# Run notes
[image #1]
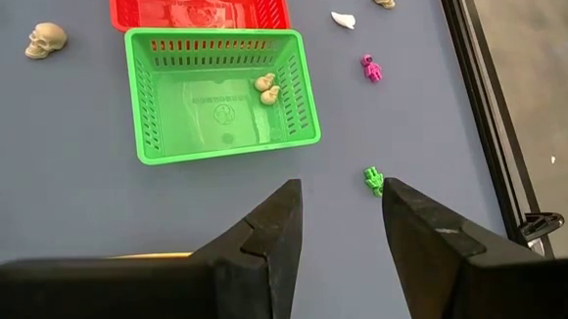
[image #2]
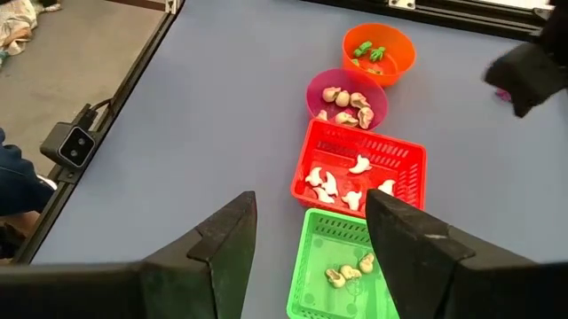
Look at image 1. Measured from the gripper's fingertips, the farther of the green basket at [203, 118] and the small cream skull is the small cream skull.
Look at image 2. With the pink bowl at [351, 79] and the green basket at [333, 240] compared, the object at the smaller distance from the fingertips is the green basket.
